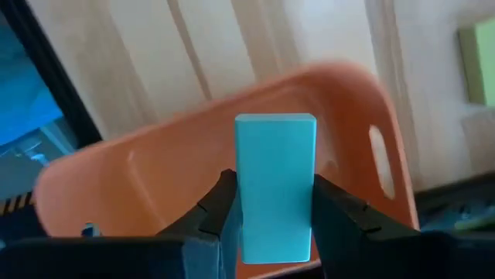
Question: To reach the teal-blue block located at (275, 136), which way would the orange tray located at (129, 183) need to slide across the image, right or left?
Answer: right

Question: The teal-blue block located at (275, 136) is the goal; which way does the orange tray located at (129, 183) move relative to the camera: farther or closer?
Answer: closer

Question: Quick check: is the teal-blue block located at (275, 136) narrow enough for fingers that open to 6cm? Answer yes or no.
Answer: Yes.

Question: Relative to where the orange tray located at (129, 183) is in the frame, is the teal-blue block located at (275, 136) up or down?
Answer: up

